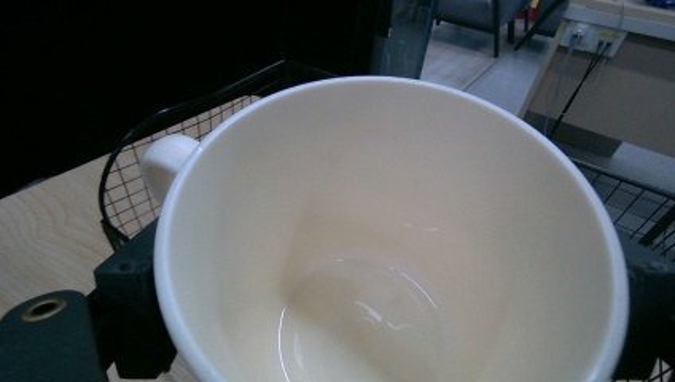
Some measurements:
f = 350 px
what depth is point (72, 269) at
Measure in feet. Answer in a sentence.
The distance from the camera to point (72, 269) is 1.1 feet.

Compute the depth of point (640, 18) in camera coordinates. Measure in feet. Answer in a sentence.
Point (640, 18) lies at roughly 3.7 feet from the camera.

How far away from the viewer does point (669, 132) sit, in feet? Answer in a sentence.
Point (669, 132) sits 4.0 feet from the camera.

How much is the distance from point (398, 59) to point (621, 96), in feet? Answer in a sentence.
From point (398, 59) to point (621, 96) it is 2.9 feet.

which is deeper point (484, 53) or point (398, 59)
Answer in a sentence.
Of point (484, 53) and point (398, 59), the one with the larger depth is point (484, 53).

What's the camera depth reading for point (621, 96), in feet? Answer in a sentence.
The depth at point (621, 96) is 4.1 feet.

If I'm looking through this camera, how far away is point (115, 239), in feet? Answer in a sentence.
From where the picture was taken, point (115, 239) is about 0.8 feet away.

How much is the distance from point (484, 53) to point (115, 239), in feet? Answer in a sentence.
The vector from point (484, 53) to point (115, 239) has a length of 10.7 feet.

